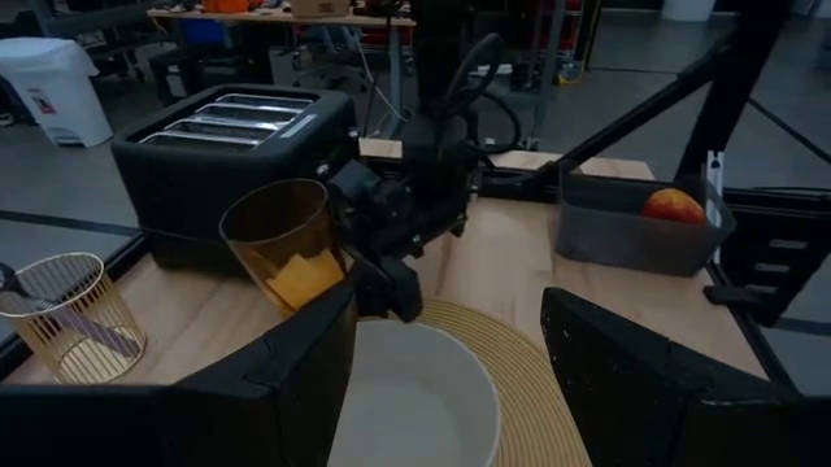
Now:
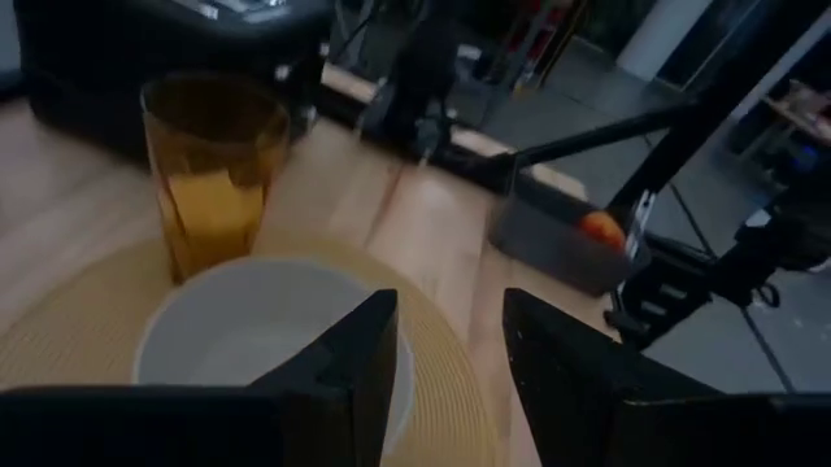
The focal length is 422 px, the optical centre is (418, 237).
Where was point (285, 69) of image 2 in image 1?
[324, 166]
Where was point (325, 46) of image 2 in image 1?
[353, 130]
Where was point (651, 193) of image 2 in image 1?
[717, 153]
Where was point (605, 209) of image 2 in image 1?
[672, 183]
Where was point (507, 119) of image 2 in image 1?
[560, 116]
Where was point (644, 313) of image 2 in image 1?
[763, 275]
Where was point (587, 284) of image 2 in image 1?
[675, 266]
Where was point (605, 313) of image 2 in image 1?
[705, 290]
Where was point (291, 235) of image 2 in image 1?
hidden
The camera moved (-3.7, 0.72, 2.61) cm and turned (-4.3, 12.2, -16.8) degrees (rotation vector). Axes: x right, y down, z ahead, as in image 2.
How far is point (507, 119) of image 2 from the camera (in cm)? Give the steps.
Match in image 1: (560, 116)
Lens distortion: small
With the camera's turn undone = (560, 116) rotated by (4.3, -12.2, 16.8) degrees = (500, 121)
Parallax in x = 500 - 507 = -7 px, too small to triangulate
Estimated depth ≈ 326.0 cm
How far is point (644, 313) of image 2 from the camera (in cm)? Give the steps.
Match in image 1: (763, 275)
Lens distortion: small
With the camera's turn undone = (763, 275) rotated by (4.3, -12.2, 16.8) degrees = (615, 313)
Parallax in x = 615 - 644 = -29 px
Pixels from centre = 615 - 418 = 197 px
Depth = (focal length * move right - pixels from centre * move ahead) / parallax = (422 * (-3.7) - 197 * 2.61) / (-29) = (-1561.4 - 514.17) / (-29) = -2075.57 / (-29) = 71.6 cm
